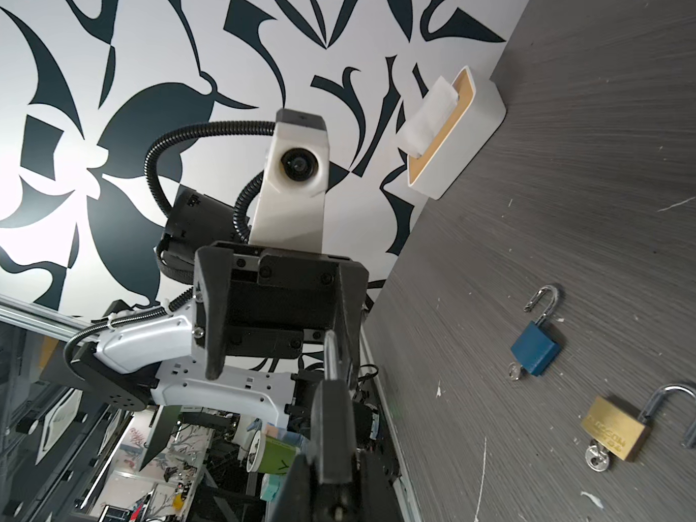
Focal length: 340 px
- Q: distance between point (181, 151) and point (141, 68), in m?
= 0.141
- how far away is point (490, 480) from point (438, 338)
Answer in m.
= 0.185
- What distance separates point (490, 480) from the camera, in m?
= 0.323
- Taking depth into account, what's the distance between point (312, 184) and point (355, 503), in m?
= 0.161
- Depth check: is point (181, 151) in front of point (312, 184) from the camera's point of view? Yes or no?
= No
